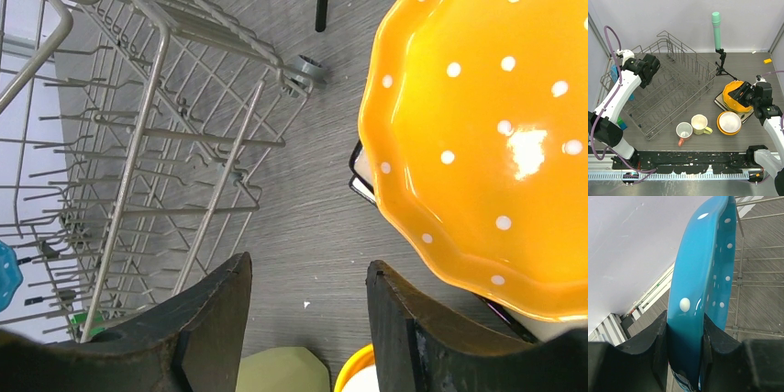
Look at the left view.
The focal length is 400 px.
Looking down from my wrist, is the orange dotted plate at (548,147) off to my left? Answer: Nope
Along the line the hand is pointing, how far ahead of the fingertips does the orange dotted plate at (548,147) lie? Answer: Approximately 0.066 metres
